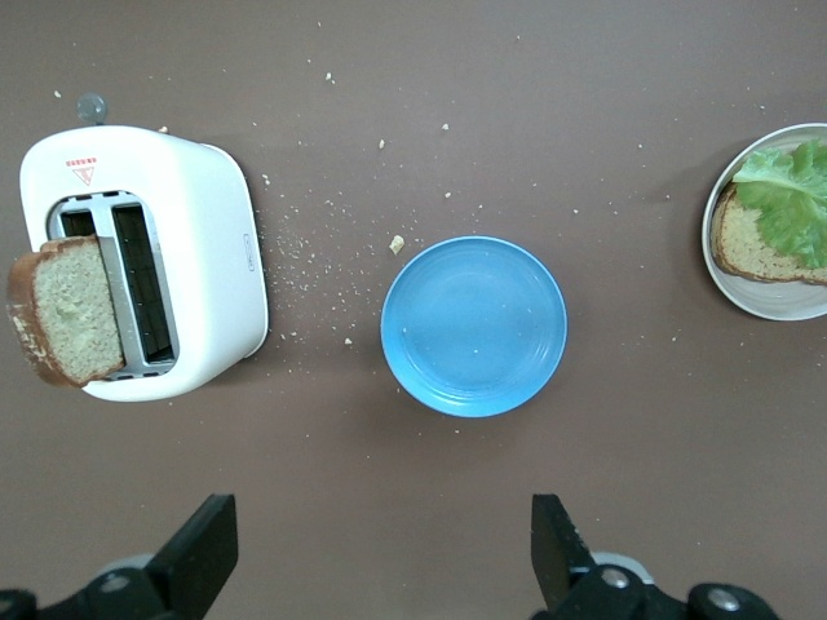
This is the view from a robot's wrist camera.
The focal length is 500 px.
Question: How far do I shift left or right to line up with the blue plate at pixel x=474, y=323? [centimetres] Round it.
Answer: 7 cm to the right

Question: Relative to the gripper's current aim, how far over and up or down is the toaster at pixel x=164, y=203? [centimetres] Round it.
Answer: 18 cm to the left; 13 cm up

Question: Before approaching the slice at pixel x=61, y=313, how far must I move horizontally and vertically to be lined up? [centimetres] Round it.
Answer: 24 cm to the left; 5 cm up

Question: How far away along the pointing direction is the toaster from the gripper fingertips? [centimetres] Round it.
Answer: around 23 cm

